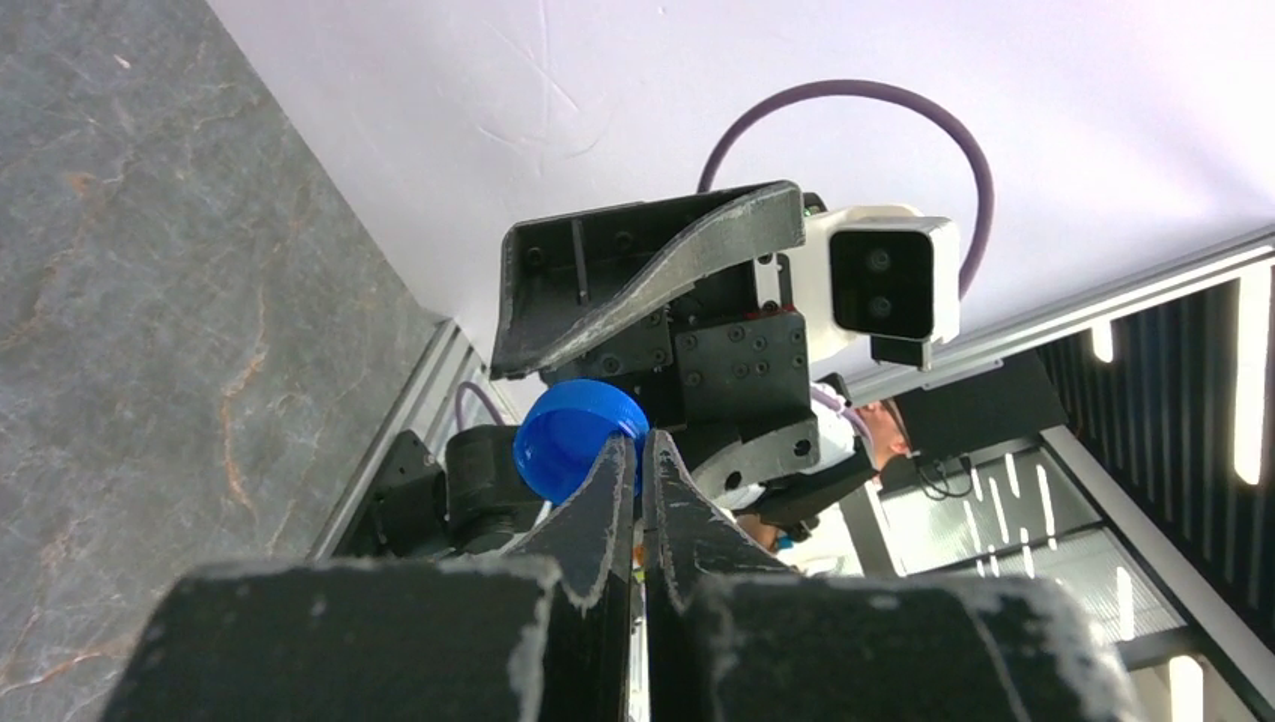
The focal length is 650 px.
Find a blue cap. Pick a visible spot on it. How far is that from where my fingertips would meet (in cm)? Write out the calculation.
Where the fingertips would meet: pixel (639, 444), depth ≈ 14.9 cm
Blue cap: pixel (582, 412), depth ≈ 14.3 cm
Forward = object depth - fingertip depth = 14.3 - 14.9 = -0.6 cm
Right of the fingertips ≈ -1.2 cm
Down from the fingertips ≈ -0.8 cm
Distance = sqrt(forward^2 + right^2 + down^2) = sqrt((-0.6)^2 + (-1.2)^2 + (-0.8)^2) = 1.6 cm
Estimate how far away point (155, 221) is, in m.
0.435
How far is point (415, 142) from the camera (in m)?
0.664
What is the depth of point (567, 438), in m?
0.144
